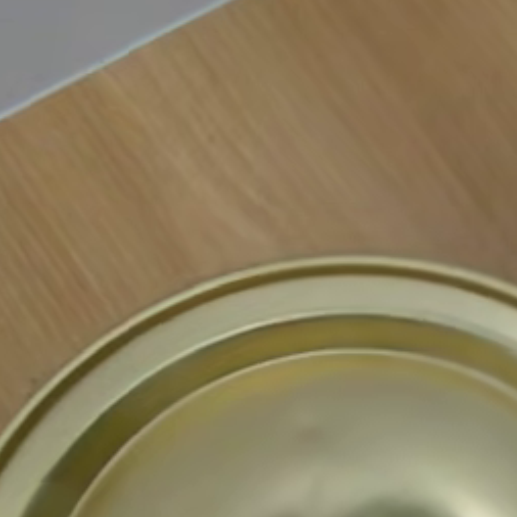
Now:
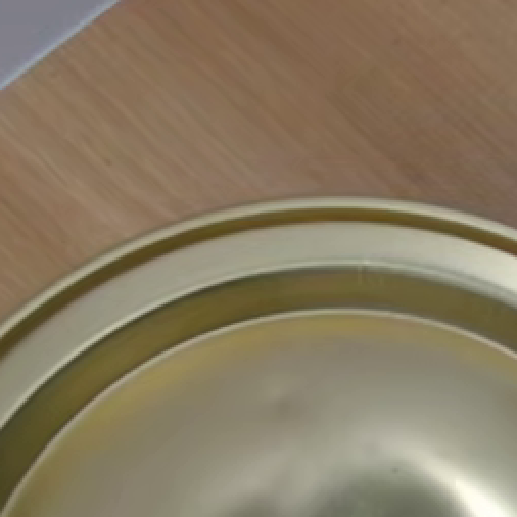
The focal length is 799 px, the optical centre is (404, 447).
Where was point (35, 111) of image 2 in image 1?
[154, 79]
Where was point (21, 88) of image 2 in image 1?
[145, 56]
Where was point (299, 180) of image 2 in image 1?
[377, 188]
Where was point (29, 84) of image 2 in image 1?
[153, 53]
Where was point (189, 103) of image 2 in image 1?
[292, 97]
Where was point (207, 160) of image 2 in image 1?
[298, 153]
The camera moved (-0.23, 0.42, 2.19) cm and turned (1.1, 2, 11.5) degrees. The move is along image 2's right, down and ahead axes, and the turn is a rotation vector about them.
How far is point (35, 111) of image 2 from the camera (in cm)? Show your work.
Match in image 1: (154, 79)
Lens distortion: too large to triangulate
Estimated depth: about 23.7 cm
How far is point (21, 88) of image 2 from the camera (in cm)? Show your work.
Match in image 1: (145, 56)
Lens distortion: too large to triangulate
Estimated depth: about 23.8 cm
